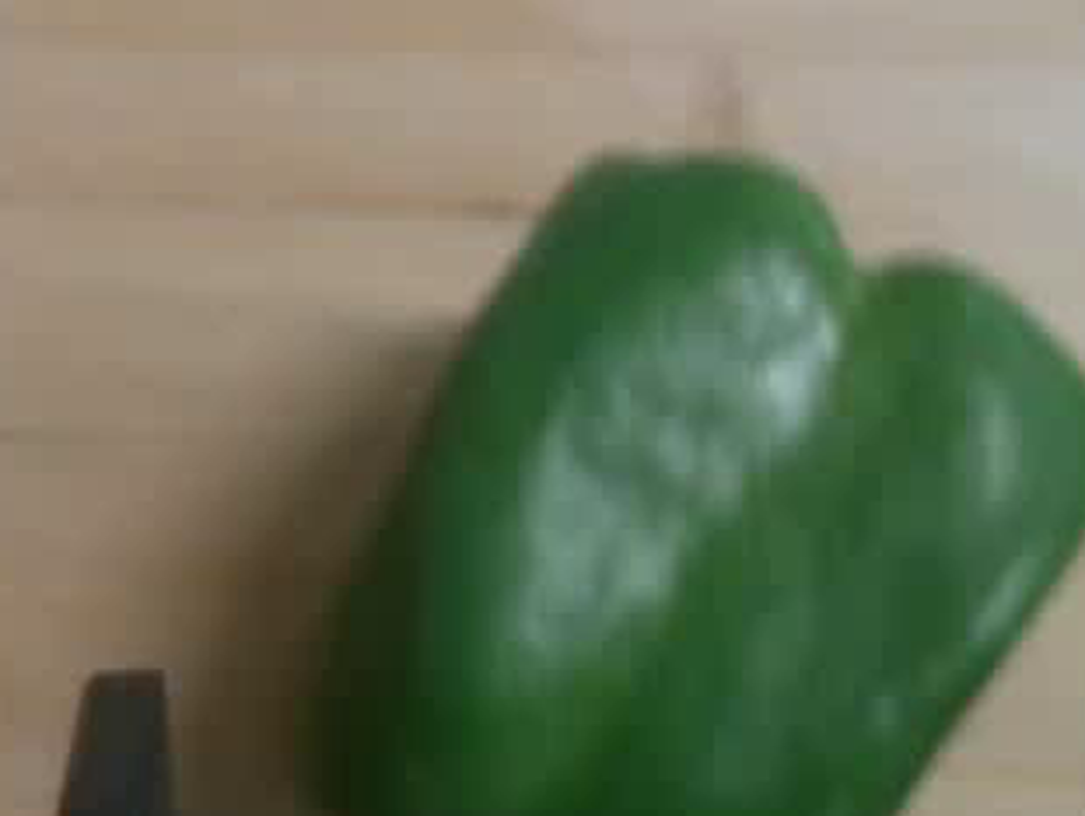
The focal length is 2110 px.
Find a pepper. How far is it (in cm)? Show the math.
Position in the image: (712, 576)
Opposite edges: (431, 407), (941, 747)
Apparent span = √((941 - 431)² + (747 - 407)²) = 613 px
Actual span ≈ 6.1 cm
Distance from the camera = focal length × actual span / apparent span = 2110 × 6.1 / 613 = 21.0 cm
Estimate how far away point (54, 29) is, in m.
0.29
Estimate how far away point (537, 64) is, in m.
0.29
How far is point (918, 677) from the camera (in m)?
0.21
